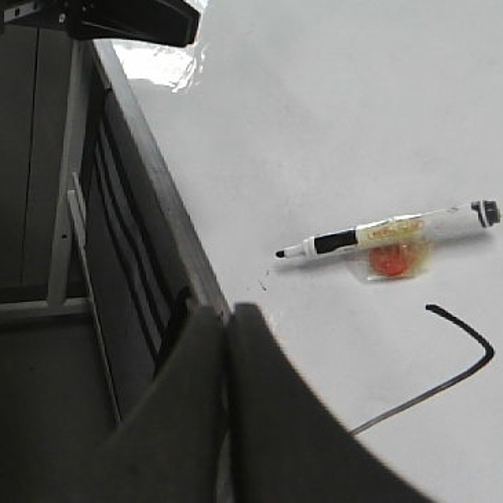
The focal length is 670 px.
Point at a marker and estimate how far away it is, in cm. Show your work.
Pixel: (455, 222)
Opposite edges: (276, 255), (499, 213)
Size in pixels = √((499 − 276)² + (255 − 213)²) = 227 px
Physical size ≈ 13.9 cm
Depth = focal length × physical size ÷ size in pixels = 670 × 13.9 ÷ 227 = 41.0 cm
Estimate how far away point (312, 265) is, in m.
0.439
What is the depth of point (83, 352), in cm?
140.2
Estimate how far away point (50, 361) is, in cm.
136.8
